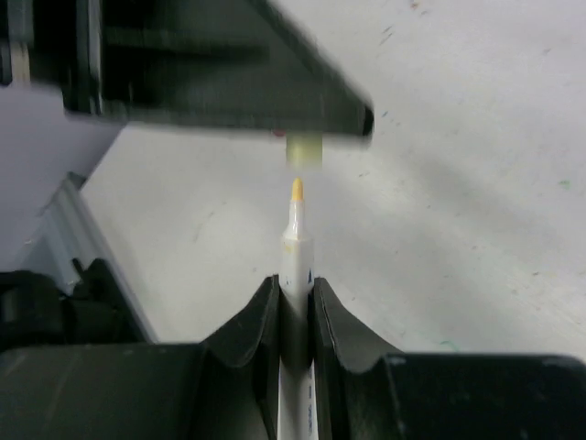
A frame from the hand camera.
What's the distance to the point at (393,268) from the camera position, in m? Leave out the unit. 0.305
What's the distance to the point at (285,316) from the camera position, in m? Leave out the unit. 0.122
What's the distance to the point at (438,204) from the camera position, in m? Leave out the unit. 0.299
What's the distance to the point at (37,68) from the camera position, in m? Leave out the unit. 0.101
